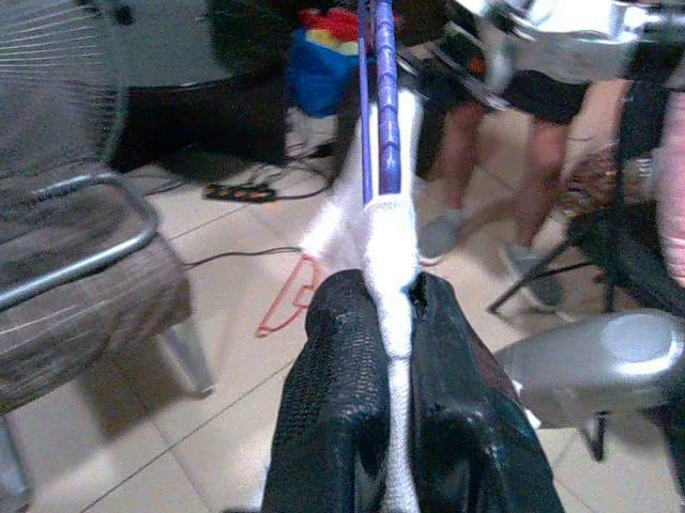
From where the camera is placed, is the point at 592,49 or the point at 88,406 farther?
the point at 88,406

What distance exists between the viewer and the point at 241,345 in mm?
1048

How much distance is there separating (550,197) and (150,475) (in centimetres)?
113.6

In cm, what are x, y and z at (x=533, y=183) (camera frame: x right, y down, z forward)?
(49.5, -19.8, 113.2)

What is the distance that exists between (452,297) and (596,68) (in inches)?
11.68

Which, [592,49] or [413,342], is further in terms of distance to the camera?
[592,49]

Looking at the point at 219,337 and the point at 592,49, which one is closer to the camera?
the point at 592,49

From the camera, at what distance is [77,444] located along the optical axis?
0.860m

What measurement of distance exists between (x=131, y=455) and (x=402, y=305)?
0.974 metres

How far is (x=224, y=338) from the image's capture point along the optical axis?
1.057 meters

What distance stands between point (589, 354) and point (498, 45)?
0.265 m

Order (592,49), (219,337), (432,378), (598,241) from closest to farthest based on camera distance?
(432,378) → (592,49) → (598,241) → (219,337)

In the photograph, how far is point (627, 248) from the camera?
838 mm

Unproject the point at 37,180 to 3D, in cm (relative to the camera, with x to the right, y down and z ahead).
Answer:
(-52.6, -13.5, 73.7)

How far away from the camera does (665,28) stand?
285 millimetres

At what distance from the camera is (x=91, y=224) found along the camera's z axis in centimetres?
70.3

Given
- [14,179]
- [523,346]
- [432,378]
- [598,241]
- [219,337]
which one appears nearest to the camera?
[432,378]

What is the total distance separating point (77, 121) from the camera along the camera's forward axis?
0.622 meters

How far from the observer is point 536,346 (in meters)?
0.418

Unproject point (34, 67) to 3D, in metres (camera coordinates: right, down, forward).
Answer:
(-0.383, -0.237, 0.532)

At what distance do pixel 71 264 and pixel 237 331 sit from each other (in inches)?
19.58

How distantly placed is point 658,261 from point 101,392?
3.826 ft

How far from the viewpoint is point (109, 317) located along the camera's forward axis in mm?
629
